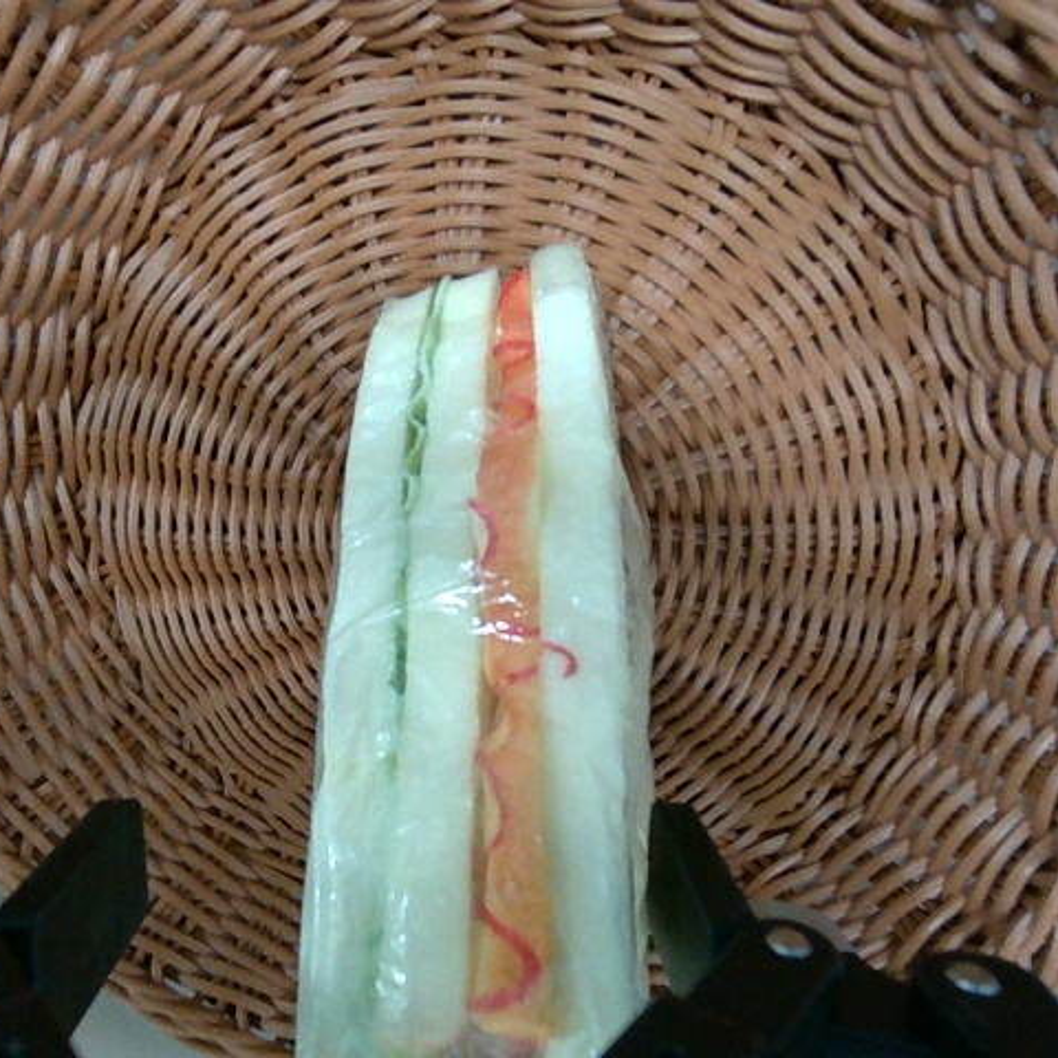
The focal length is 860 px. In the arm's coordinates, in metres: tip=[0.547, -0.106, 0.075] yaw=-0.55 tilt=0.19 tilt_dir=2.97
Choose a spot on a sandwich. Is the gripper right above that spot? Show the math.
Sandwich: at (486, 708)
Spot straight below the gripper: (403, 814)
Offset right in the image: about 0.020 m
Offset up in the image: about 0.034 m
Image right, in the arm's axes = (cos(yaw), sin(yaw)) = (cos(-0.55), sin(-0.55)) = (0.853, -0.523)
Image up, in the arm's axes = (-sin(yaw), cos(yaw)) = (0.523, 0.853)
Move = offset right * image right + offset up * image up = 0.020 * (0.853, -0.523) + 0.034 * (0.523, 0.853) = (0.035, 0.019) m
Goal = tip + move = (0.547, -0.106) + (0.035, 0.019) = (0.582, -0.087) m
Length of the move = sqrt(0.035^2 + 0.019^2) = 0.040 m
Lined up (within 0.02 m)? 0.040 >= 0.02, so no
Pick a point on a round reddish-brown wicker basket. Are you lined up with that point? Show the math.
Round reddish-brown wicker basket: at (87, 439)
Spot straight below the gripper: (403, 814)
Offset right in the image: about -0.100 m
Offset up in the image: about 0.063 m
Image right, in the arm's axes = (cos(yaw), sin(yaw)) = (cos(-0.55), sin(-0.55)) = (0.853, -0.523)
Image up, in the arm's axes = (-sin(yaw), cos(yaw)) = (0.523, 0.853)
Move = offset right * image right + offset up * image up = -0.100 * (0.853, -0.523) + 0.063 * (0.523, 0.853) = (-0.052, 0.106) m
Goal = tip + move = (0.547, -0.106) + (-0.052, 0.106) = (0.495, 0.000) m
Length of the move = sqrt((-0.052)^2 + 0.106^2) = 0.118 m
Lined up (within 0.02 m)? 0.118 >= 0.02, so no
